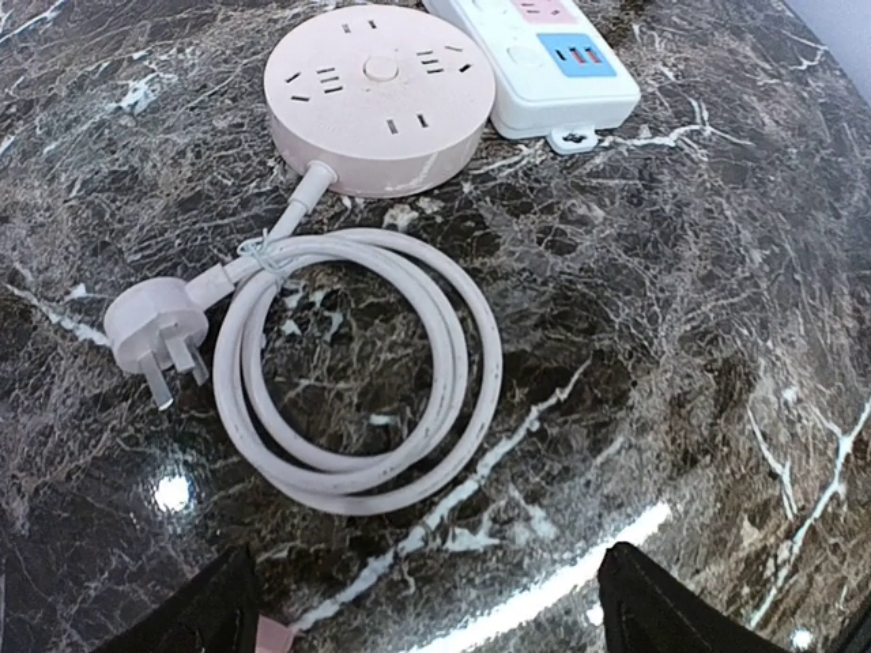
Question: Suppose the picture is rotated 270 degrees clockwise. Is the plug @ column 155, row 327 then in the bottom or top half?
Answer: bottom

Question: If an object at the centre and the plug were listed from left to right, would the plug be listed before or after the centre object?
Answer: before

